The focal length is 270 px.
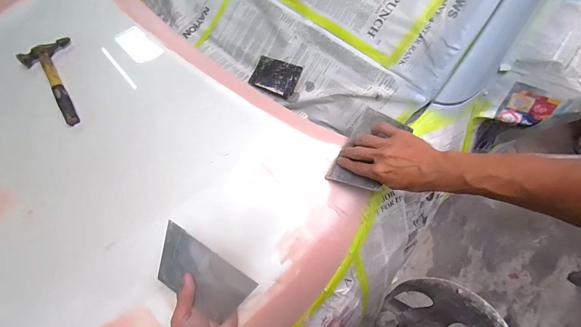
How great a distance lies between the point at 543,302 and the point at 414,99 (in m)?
1.723

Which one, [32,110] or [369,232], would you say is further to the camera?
[32,110]

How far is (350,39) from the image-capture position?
53.8 cm

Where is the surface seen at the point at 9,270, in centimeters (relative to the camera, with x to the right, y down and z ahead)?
(-52.6, 20.0, 50.9)

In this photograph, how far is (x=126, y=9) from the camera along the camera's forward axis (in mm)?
675

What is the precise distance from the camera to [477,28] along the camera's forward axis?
464mm

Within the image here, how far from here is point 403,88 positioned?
1.670 ft

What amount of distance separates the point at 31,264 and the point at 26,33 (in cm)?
53.1

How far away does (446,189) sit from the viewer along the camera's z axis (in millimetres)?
363

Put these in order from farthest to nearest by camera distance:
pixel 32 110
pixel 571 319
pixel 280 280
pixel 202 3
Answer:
pixel 571 319 → pixel 202 3 → pixel 32 110 → pixel 280 280

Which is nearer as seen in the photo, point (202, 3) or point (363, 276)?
point (363, 276)

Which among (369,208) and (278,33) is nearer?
(369,208)

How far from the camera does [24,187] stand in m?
0.521

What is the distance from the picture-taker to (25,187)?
52.1cm

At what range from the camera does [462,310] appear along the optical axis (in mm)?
907

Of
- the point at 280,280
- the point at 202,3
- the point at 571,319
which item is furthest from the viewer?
the point at 571,319

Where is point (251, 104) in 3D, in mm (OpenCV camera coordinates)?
(-79, -119, 549)

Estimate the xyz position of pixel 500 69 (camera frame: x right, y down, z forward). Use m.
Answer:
(0.373, -0.166, 0.483)

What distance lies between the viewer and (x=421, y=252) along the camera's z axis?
64.29 inches

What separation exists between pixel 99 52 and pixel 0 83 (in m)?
0.205

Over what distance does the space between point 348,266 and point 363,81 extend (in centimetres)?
35.2

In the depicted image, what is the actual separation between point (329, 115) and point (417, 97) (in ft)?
0.557

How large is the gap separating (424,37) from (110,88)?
2.069ft
